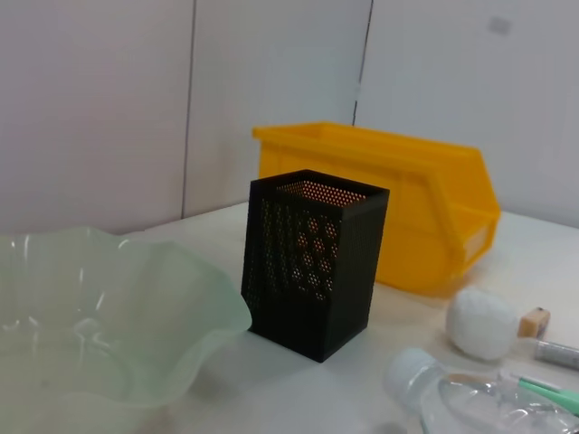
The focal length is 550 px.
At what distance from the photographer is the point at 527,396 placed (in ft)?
0.853

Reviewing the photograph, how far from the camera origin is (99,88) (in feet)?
1.581

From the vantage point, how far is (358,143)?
61.2 cm

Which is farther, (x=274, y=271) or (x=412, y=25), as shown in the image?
(x=412, y=25)

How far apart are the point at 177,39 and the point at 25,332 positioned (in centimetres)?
31.6

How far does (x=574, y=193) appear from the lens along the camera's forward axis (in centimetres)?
80.3

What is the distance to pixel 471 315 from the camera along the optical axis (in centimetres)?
39.0

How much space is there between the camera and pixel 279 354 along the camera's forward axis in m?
0.369

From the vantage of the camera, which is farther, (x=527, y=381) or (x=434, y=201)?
(x=434, y=201)

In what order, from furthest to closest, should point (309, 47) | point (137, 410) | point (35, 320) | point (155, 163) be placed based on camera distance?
point (309, 47) > point (155, 163) > point (35, 320) > point (137, 410)

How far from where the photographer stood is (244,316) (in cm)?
30.2

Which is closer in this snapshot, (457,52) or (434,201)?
(434,201)

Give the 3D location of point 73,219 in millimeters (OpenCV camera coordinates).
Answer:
(-189, 0, 500)

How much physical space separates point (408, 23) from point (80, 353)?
72.1 centimetres

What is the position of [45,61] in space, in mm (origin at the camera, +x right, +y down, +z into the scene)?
(-185, -123, 433)

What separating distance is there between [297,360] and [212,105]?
0.342m

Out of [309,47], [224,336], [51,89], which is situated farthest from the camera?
[309,47]

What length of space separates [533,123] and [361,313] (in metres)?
0.552

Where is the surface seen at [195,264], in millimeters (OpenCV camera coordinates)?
(-59, 30, 370)

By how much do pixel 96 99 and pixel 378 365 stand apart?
1.061 feet

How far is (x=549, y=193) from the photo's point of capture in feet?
2.686

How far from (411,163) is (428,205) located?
3.8 centimetres

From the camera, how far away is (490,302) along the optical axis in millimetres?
390
